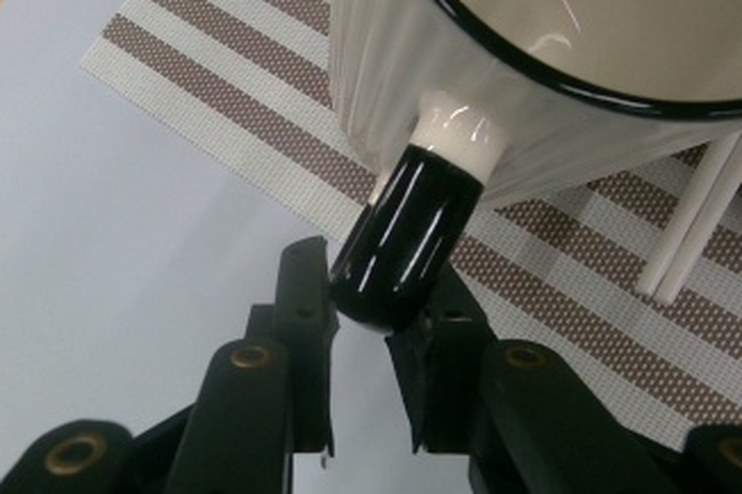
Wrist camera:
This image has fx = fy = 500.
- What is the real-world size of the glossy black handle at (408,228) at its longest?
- 2.4 cm
